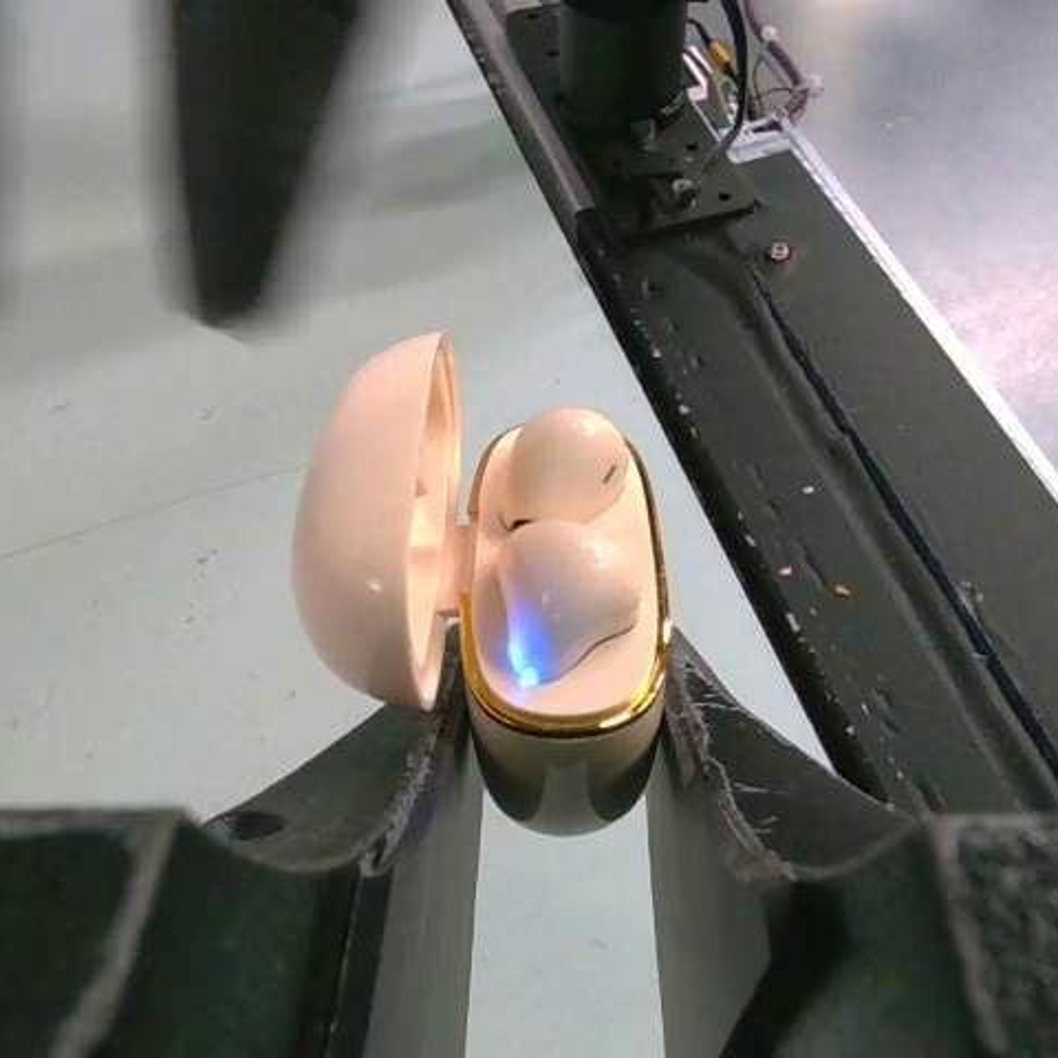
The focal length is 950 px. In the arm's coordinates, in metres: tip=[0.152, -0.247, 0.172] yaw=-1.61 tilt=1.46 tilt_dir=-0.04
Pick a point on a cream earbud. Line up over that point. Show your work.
Cream earbud: at (567, 472)
Going straight down, the gripper lands at: (574, 651)
Error right in the image ≈ 0.001 m
Error up in the image ≈ 0.000 m
Image right, in the arm's axes = (cos(yaw), sin(yaw)) = (cos(-1.61), sin(-1.61)) = (-0.039, -0.999)
Image up, in the arm's axes = (-sin(yaw), cos(yaw)) = (0.999, -0.039)
Move = error right × image right + error up × image up = 0.001 × (-0.039, -0.999) + 0.000 × (0.999, -0.039) = (0.000, -0.001) m
New position = tip + move = (0.152, -0.247) + (0.000, -0.001) = (0.152, -0.248) m
Length of the move = √(0.000² + (-0.001)²) = 0.001 m
Lined up before the move (within 0.02 m)? 0.001 < 0.02, so yes
